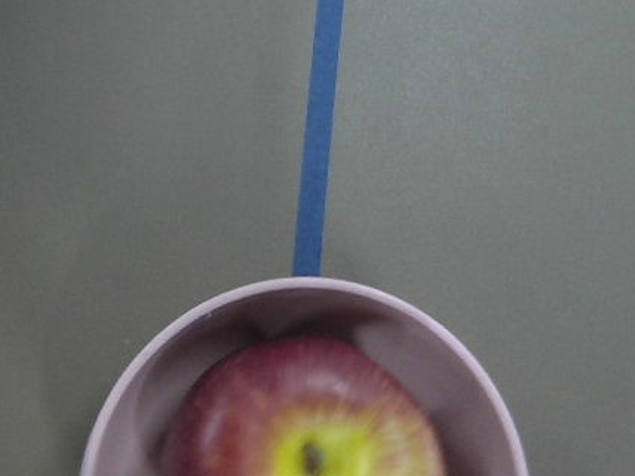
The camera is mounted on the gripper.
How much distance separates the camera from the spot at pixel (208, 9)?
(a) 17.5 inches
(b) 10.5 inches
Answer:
b
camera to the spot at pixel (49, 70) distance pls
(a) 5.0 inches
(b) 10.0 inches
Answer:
b
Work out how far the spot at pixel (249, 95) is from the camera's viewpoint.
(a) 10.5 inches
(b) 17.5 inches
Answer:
a
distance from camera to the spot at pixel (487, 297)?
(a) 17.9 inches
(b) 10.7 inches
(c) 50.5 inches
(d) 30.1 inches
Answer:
b
